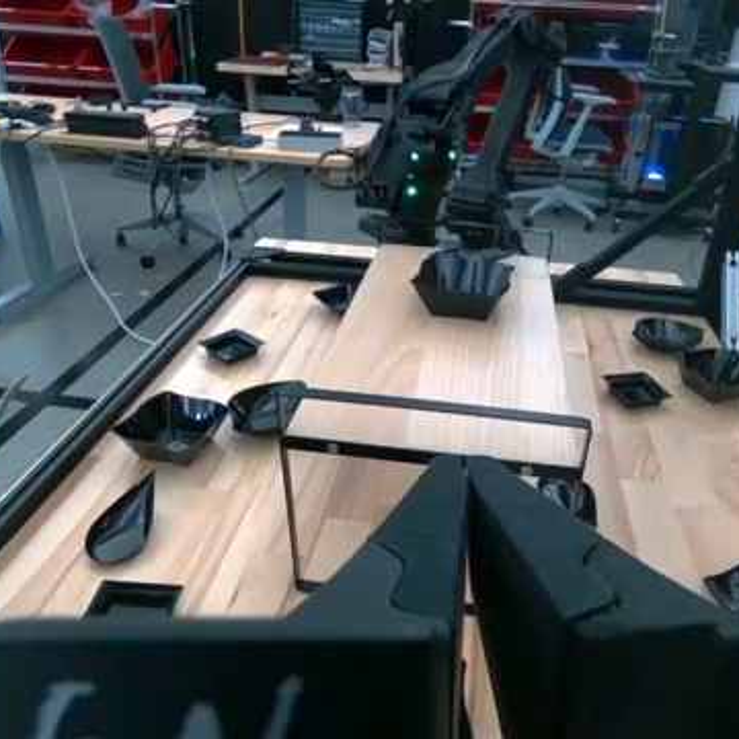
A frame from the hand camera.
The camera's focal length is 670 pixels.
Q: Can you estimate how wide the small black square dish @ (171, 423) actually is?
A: About 84 mm.
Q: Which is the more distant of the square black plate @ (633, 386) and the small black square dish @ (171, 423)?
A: The square black plate, by depth.
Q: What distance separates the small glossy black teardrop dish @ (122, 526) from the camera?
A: The small glossy black teardrop dish @ (122, 526) sits about 551 mm away.
